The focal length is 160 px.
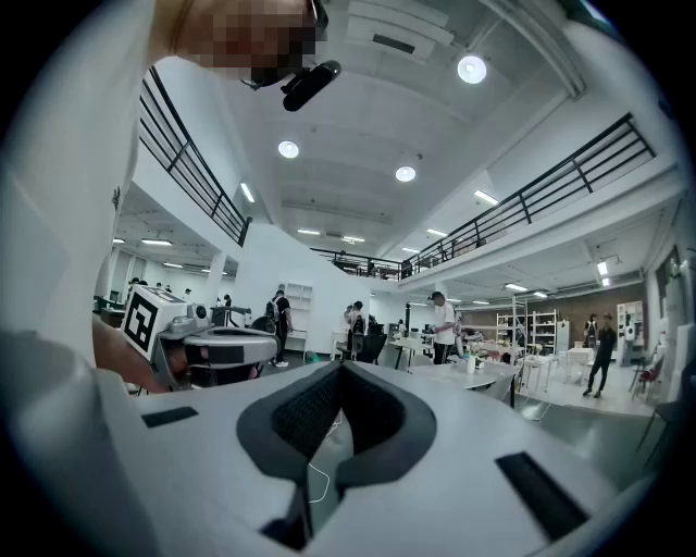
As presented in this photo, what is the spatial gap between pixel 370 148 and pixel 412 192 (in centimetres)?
231.6

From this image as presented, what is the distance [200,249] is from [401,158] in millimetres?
6563

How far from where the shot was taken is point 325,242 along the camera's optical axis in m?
9.67

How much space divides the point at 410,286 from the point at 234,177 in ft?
21.60

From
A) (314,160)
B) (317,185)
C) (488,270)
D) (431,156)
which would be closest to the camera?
(488,270)

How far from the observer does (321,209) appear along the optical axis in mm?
7095

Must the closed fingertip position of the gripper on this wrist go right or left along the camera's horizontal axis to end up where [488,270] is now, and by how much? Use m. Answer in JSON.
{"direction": "right", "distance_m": 3.271}

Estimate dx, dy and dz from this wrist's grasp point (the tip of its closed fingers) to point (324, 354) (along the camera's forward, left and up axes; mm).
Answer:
(4158, 517, -1946)

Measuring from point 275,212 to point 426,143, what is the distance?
20.686 ft

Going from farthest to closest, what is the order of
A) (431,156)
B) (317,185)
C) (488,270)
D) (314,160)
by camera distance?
(317,185), (314,160), (431,156), (488,270)

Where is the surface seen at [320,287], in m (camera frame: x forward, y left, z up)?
(4.552, 0.658, -0.189)

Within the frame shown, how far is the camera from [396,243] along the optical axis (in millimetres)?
7453

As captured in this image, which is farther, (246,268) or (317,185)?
(317,185)

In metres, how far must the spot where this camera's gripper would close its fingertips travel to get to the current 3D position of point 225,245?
4.60

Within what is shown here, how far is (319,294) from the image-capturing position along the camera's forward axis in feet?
14.75

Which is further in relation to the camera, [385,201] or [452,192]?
[385,201]

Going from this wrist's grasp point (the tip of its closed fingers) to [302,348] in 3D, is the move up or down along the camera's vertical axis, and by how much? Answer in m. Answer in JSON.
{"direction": "down", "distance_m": 1.816}

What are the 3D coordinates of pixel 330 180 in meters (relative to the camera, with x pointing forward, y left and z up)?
(5.467, 0.504, 3.705)

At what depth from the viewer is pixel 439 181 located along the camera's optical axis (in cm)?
428.8

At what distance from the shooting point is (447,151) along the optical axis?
359.1 cm

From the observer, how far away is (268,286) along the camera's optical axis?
425.7cm

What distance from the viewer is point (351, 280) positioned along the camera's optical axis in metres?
4.89

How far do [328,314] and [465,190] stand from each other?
237.65 inches

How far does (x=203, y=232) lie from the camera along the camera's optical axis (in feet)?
8.81

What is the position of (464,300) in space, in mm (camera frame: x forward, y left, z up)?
(6356, -5406, -884)

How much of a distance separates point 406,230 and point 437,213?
1.45 meters
